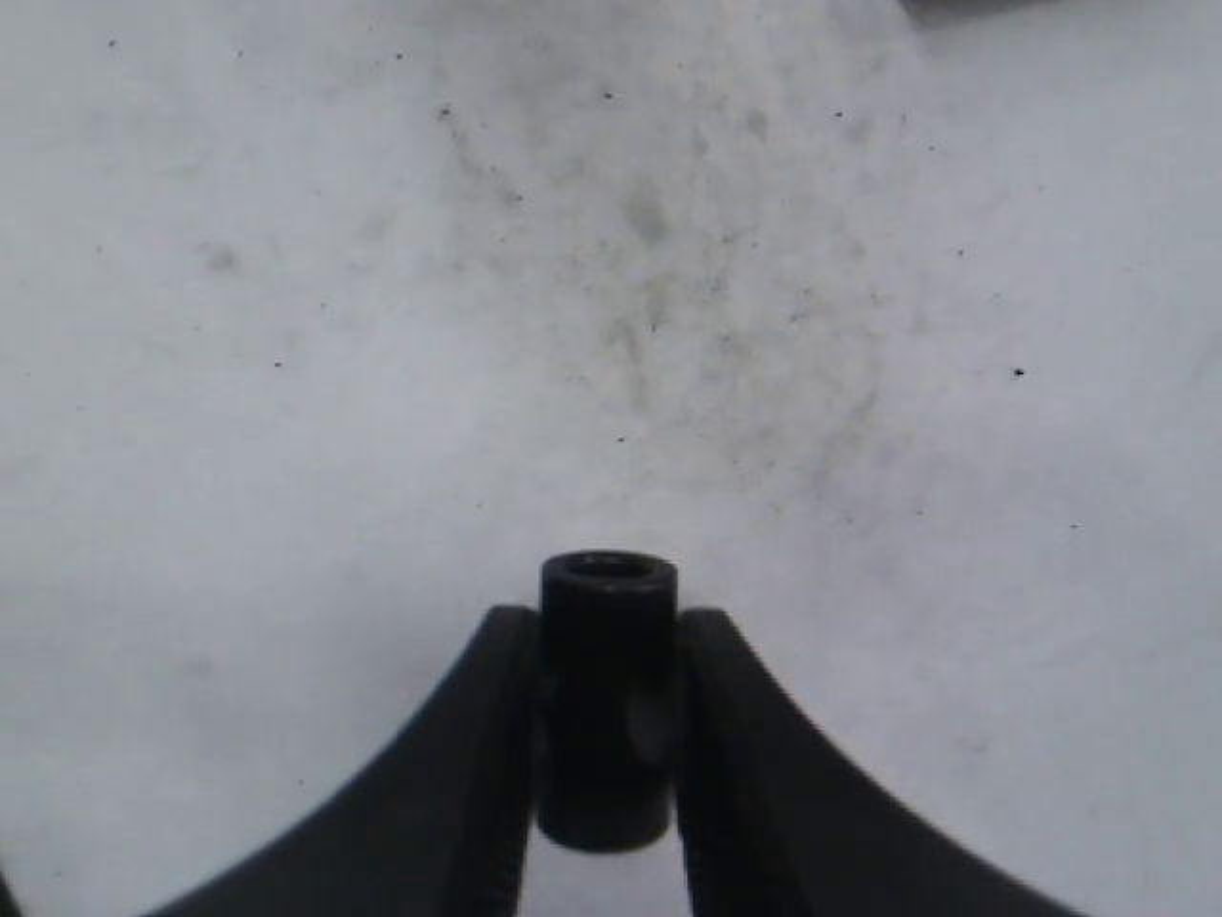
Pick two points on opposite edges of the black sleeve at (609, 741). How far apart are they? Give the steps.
Real span ~ 3.6 cm
Opposite edges: (609, 551), (609, 853)
Span in pixels = 853 - 551 = 302 px
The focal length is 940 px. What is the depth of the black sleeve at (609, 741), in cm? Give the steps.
Depth = focal length * real span / span in pixels = 940 * 3.6 / 302 = 11.2 cm
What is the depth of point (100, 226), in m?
0.269
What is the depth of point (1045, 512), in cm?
35.8
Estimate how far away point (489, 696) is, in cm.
9.2
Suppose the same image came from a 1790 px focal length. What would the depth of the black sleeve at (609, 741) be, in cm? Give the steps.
Depth = focal length * real span / span in pixels = 1790 * 3.6 / 302 = 21.3 cm
